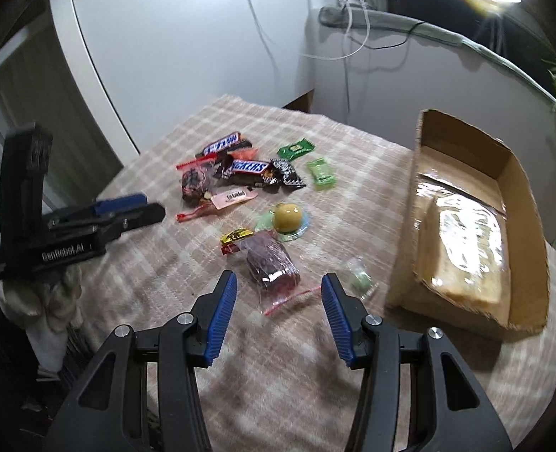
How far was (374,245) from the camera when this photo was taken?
188mm

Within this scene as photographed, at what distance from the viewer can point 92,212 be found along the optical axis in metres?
0.15

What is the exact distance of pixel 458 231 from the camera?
0.14 meters

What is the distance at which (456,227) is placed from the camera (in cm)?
13.9

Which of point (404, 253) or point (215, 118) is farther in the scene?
point (215, 118)

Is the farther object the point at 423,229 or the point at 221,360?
the point at 423,229

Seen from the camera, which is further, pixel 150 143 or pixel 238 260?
pixel 150 143

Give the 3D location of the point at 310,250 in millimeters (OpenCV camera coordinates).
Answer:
(29, 22, 193)

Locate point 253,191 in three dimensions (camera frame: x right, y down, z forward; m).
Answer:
(-0.028, -0.038, 0.242)

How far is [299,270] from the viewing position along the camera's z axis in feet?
0.60

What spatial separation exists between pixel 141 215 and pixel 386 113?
702 millimetres

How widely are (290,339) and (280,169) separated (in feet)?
0.55

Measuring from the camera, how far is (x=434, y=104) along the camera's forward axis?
427mm

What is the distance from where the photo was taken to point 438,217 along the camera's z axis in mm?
153

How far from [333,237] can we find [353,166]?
0.10 metres

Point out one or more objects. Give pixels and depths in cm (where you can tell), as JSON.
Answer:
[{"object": "yellow-and-red wrapper", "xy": [237, 237]}, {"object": "checked cloth", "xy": [276, 370], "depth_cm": 13.7}, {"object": "open cardboard box", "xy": [525, 196]}, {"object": "green wrapper", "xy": [322, 173], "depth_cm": 23.8}]

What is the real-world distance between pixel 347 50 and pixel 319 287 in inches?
26.64

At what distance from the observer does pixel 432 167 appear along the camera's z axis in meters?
0.23
